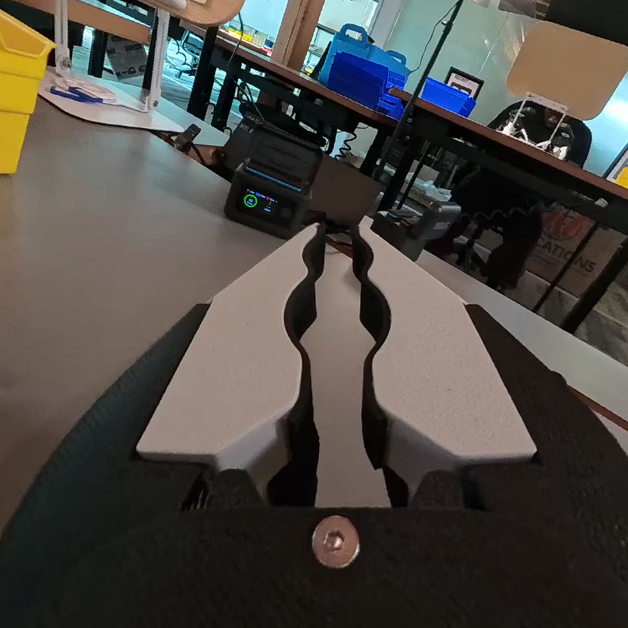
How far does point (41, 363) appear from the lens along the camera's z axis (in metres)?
0.19

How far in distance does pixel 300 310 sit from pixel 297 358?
21 millimetres

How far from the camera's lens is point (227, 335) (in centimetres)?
9.1

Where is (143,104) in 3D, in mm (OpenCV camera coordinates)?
(-261, -331, 604)

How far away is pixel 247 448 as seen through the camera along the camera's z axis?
7.0 centimetres

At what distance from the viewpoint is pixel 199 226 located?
0.36 m

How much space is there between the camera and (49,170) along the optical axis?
338mm

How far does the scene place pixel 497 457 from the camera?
6.5cm

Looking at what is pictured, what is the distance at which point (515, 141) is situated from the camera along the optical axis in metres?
1.31

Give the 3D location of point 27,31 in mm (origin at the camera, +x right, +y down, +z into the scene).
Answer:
(-199, -200, 271)

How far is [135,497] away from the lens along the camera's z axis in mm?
65

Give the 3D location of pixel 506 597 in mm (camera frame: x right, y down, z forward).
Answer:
(22, 31, 49)

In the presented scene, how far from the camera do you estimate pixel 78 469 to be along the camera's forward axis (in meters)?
0.07

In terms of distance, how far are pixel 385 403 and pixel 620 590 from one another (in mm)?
38

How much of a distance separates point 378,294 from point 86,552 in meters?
0.07
